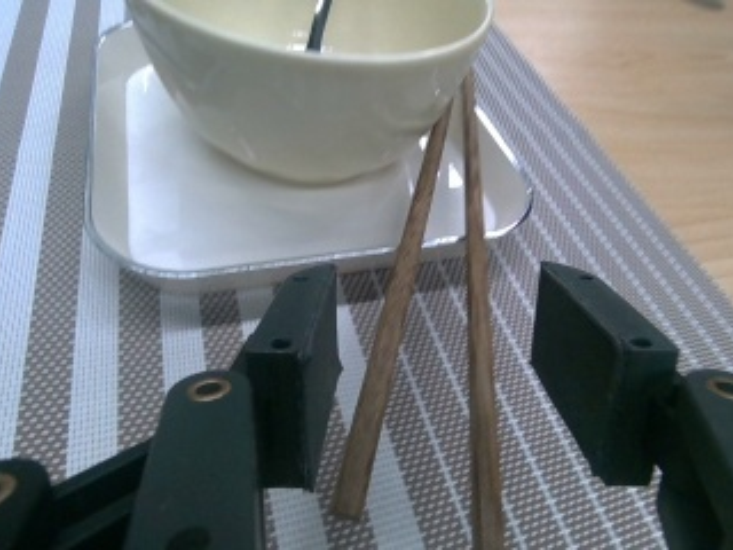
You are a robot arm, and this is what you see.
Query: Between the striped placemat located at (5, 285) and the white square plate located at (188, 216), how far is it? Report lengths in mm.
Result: Around 56 mm
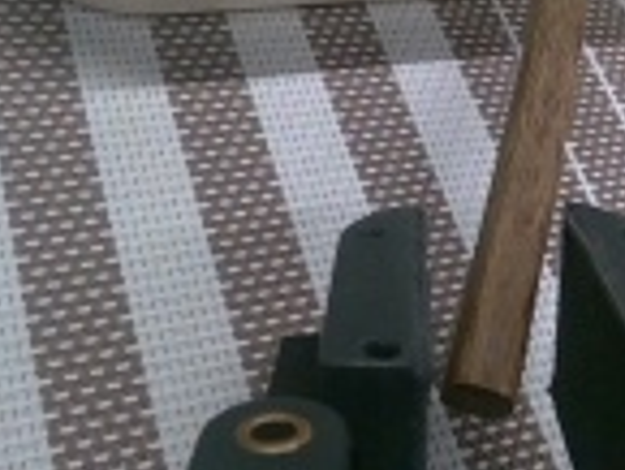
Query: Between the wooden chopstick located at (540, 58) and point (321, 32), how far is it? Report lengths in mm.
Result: Around 53 mm
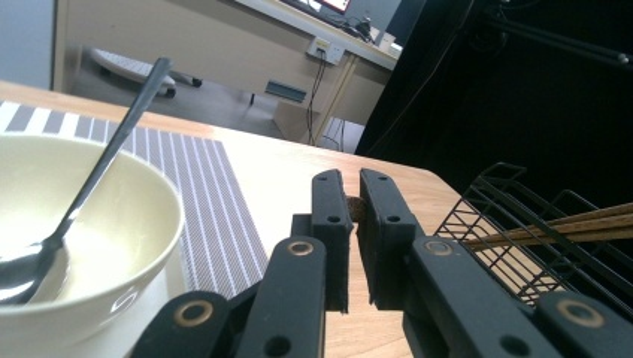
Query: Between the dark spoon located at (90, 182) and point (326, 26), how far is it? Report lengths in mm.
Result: Around 1484 mm
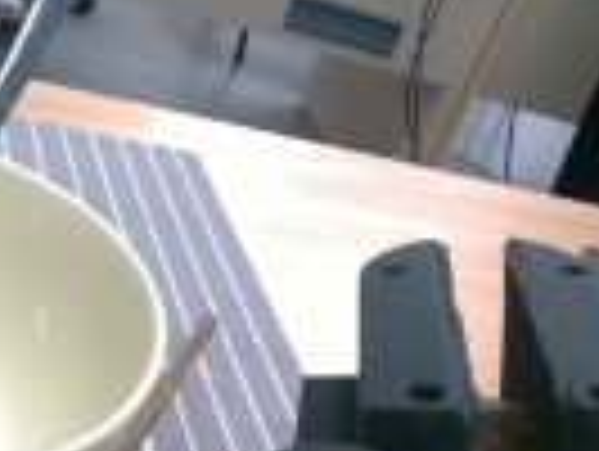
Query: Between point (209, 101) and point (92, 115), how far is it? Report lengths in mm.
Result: Around 1742 mm
